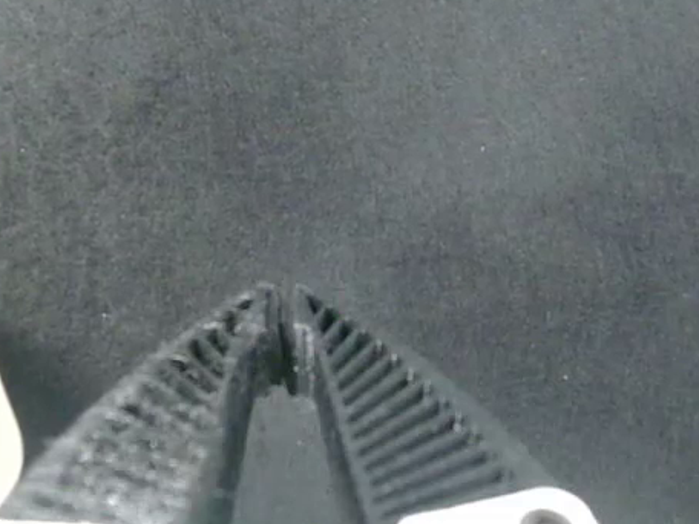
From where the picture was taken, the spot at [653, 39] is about 0.224 m away.
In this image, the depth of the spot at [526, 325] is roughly 0.203 m.
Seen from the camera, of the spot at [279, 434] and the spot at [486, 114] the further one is the spot at [486, 114].
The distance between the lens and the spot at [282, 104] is 0.207 m.
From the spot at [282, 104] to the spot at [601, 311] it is 0.112 m.
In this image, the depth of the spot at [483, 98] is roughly 0.214 m.
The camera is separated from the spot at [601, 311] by 0.207 m.
